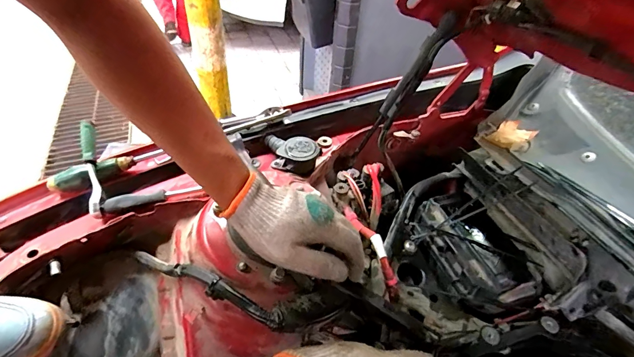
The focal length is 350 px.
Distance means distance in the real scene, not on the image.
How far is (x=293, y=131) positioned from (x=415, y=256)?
0.276 m

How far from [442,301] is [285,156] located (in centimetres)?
29.8

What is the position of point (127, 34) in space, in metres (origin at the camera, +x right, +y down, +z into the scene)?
(-0.171, -0.129, 0.318)

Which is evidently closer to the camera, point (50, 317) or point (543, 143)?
point (50, 317)

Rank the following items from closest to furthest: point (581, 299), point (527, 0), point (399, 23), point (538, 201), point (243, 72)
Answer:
point (527, 0) → point (581, 299) → point (538, 201) → point (399, 23) → point (243, 72)

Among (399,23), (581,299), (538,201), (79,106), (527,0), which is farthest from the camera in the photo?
(79,106)

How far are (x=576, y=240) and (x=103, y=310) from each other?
0.645 metres

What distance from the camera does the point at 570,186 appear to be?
1.457 ft

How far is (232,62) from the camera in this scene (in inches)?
91.96

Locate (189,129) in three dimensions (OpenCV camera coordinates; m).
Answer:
(-0.126, -0.048, 0.349)

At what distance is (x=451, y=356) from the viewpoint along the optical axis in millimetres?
418

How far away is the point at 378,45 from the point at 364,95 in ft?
2.328

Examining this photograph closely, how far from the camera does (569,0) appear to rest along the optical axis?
0.897 feet

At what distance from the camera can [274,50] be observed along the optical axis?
233.0 centimetres

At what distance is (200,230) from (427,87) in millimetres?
480

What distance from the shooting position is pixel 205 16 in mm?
1289

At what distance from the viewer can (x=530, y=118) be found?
583mm

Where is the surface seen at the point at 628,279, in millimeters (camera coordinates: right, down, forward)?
(348, 113, 395)

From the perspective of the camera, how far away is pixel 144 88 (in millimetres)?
338

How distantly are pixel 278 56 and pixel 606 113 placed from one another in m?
1.997

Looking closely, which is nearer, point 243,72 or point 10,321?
point 10,321

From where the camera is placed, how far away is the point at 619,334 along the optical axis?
425 mm

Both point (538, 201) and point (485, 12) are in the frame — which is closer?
point (485, 12)
